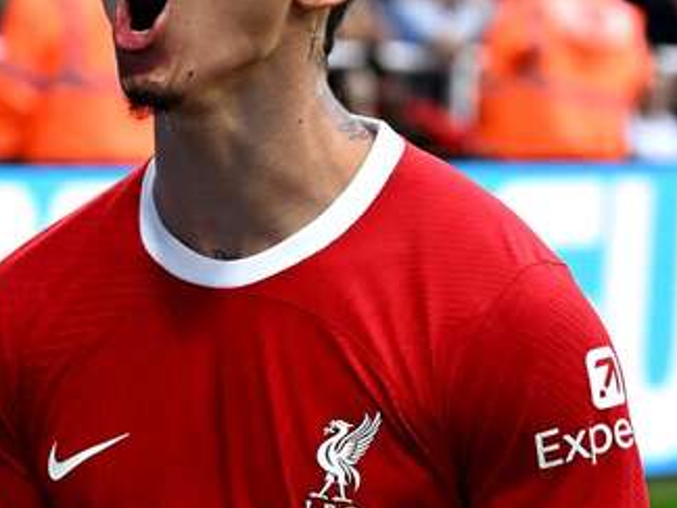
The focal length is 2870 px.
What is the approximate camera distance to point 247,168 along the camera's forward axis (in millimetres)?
3554

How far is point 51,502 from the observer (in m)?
3.73

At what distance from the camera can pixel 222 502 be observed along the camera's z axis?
354 centimetres

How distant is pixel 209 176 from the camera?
3570 mm

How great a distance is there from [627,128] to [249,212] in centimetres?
1250

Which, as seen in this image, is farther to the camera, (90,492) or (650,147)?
(650,147)

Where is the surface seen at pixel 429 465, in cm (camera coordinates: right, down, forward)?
(11, 25, 347)

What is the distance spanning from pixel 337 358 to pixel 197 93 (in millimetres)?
366

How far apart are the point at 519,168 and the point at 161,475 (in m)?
8.58

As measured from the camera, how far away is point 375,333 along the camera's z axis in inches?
137

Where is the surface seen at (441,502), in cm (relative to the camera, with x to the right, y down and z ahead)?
(12, 30, 349)

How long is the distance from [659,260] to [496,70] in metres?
2.59

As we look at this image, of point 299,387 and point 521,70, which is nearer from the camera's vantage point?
point 299,387

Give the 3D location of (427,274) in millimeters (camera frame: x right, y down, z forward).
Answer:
(108, 25, 3510)

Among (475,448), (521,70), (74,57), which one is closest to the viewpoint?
(475,448)

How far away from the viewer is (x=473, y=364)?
11.2 ft

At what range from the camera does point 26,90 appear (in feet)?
40.8

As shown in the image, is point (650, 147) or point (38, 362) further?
point (650, 147)

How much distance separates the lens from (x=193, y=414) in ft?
11.7

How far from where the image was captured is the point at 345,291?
139 inches

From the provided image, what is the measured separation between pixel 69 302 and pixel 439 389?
54 cm

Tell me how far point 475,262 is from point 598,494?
1.04 ft

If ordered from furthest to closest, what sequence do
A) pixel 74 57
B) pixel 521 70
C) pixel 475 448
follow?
pixel 521 70 → pixel 74 57 → pixel 475 448
